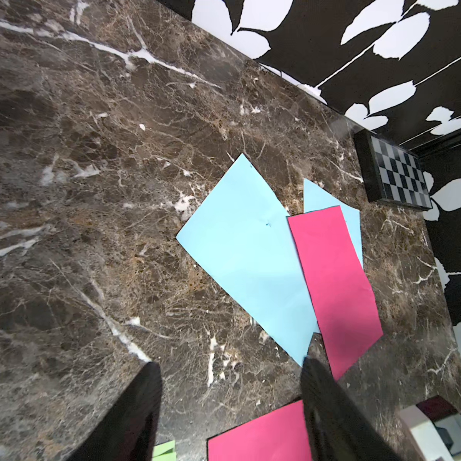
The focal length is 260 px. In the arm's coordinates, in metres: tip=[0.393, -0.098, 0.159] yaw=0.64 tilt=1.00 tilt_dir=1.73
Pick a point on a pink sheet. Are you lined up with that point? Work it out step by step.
Pink sheet: at (340, 292)
Spot straight below the gripper: (123, 349)
Gap right in the image ≈ 0.302 m
Gap up in the image ≈ 0.063 m
Image right, in the arm's axes = (cos(yaw), sin(yaw)) = (cos(0.64), sin(0.64)) = (0.802, 0.597)
Image up, in the arm's axes = (-sin(yaw), cos(yaw)) = (-0.597, 0.802)
Move = gap right × image right + gap up × image up = 0.302 × (0.802, 0.597) + 0.063 × (-0.597, 0.802) = (0.205, 0.231) m
New position = tip + move = (0.393, -0.098) + (0.205, 0.231) = (0.598, 0.133) m
Length of the move = √(0.205² + 0.231²) = 0.309 m
Lined up (within 0.02 m)? 0.309 ≥ 0.02, so no
